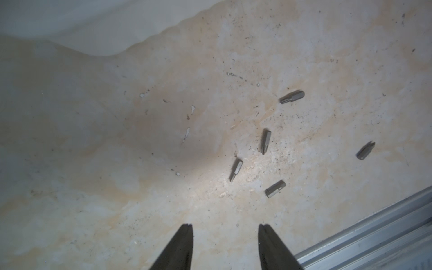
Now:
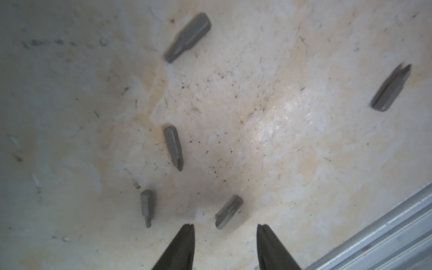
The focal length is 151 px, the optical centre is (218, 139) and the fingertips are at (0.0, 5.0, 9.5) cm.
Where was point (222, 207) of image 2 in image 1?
[271, 186]
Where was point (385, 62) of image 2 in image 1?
[365, 137]
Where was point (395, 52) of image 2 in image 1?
[369, 135]
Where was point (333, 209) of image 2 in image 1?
[327, 210]
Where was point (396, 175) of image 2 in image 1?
[363, 200]
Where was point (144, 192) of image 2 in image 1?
[238, 160]
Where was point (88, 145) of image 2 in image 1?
[225, 124]
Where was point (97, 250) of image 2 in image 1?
[190, 188]
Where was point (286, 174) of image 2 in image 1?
[310, 177]
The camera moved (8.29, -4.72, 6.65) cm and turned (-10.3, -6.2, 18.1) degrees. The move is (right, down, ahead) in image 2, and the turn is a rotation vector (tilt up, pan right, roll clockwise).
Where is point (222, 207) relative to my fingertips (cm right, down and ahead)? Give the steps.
In image 1: (271, 186)
Lens distortion: small
Corrected for the turn = (271, 186) rotated by (10.3, 6.2, -18.1) degrees = (296, 138)
Disparity in x = 296 − 222 = 74 px
Pixels from centre = 296 − 218 = 78 px
Depth = (focal length × move right − pixels from centre × move ahead) / disparity = (151 × 8.29 − 78 × 6.65) / 74 = (1251.79 − 518.7) / 74 = 733.09 / 74 = 9.9 cm
Right of the camera ≈ 0.2 cm
Down from the camera ≈ 4.2 cm
Offset = (right, down, depth) − fingertips = (0.2, 4.2, 9.9) − (0.0, 5.0, 9.5) = (0.2, -0.8, 0.4) cm
Between the fingers? maybe
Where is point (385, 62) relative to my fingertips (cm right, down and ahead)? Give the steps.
In image 1: (365, 137)
Lens distortion: small, but non-square pixels can throw off triangulation
Estimated depth ≈ 8.1 cm
Right of the camera ≈ 8.9 cm
Down from the camera ≈ -3.9 cm
Offset = (right, down, depth) − fingertips = (8.9, -3.9, 8.1) − (0.0, 5.0, 9.5) = (8.9, -8.9, -1.4) cm
Between the fingers? no
